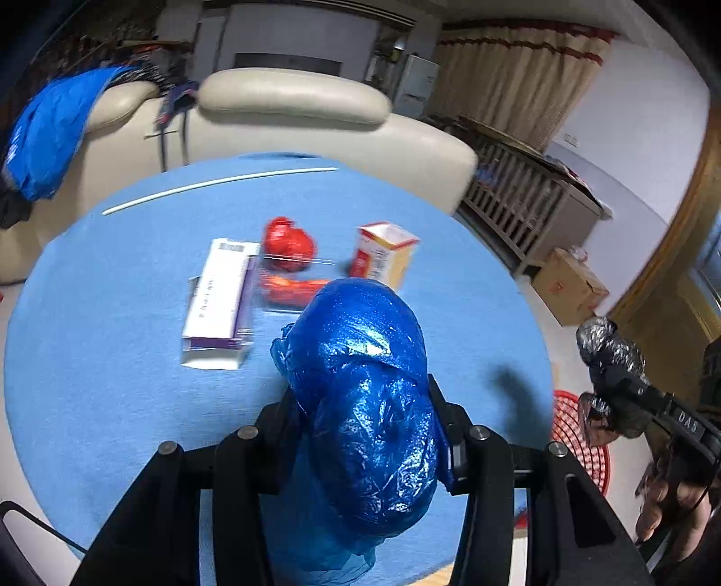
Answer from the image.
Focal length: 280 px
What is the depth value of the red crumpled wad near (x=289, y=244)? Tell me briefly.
I'd say 29.5 centimetres.
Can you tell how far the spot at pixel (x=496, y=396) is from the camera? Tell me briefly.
Its depth is about 27.6 centimetres.
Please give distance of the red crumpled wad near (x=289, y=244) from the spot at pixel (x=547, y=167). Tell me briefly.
198.9 centimetres
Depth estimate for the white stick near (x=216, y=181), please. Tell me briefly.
46.6 centimetres.
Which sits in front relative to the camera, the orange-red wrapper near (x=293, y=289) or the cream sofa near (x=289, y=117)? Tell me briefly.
The orange-red wrapper, I think.
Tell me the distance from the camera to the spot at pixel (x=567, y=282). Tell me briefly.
The depth is 156.3 centimetres.
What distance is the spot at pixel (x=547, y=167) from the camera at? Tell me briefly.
About 140.1 centimetres.
